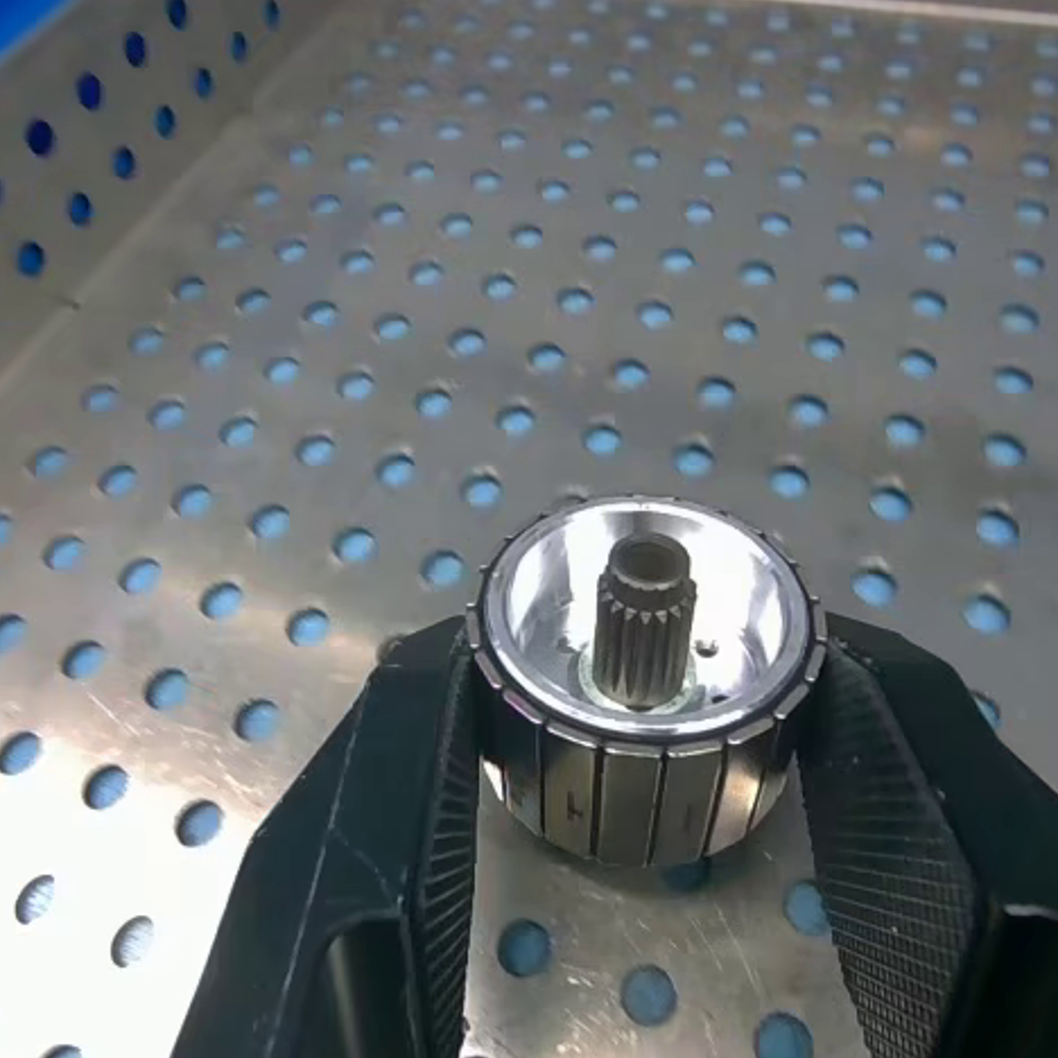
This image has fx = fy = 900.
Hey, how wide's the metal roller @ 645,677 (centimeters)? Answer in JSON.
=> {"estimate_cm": 3.3}
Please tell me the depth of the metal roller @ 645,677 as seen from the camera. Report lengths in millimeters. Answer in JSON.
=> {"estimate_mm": 90}
